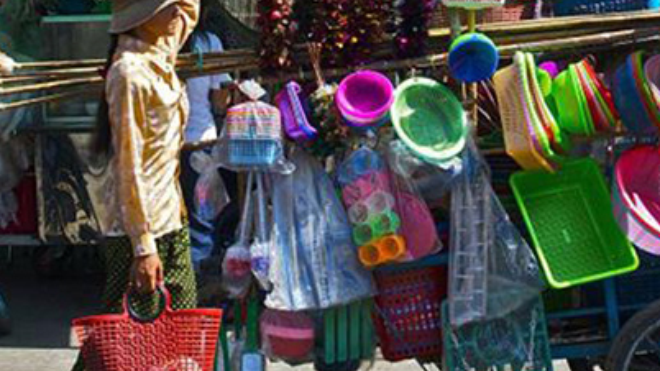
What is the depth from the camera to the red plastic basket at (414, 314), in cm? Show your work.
Edge pixels: (409, 264), (409, 360)
Physical span parallel to the image plane ≈ 36.7 cm
Span in pixels = 360 - 264 = 96 px
Focal length ≈ 1560 px
Depth = focal length * physical span / span in pixels = 1560 * 36.7 / 96 = 596.4 cm
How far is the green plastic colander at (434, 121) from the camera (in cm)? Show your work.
Edge pixels: (428, 78), (428, 163)
Physical span parallel to the image plane ≈ 32.1 cm
Span in pixels = 163 - 78 = 85 px
Depth = focal length * physical span / span in pixels = 1560 * 32.1 / 85 = 589.1 cm
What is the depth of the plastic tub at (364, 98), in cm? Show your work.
Edge pixels: (334, 98), (394, 98)
Physical span parallel to the image plane ≈ 22.5 cm
Span in pixels = 394 - 334 = 60 px
Depth = focal length * physical span / span in pixels = 1560 * 22.5 / 60 = 585.0 cm
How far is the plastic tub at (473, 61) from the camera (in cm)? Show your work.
Edge pixels: (445, 57), (500, 57)
Physical span parallel to the image plane ≈ 20.5 cm
Span in pixels = 500 - 445 = 55 px
Depth = focal length * physical span / span in pixels = 1560 * 20.5 / 55 = 581.5 cm
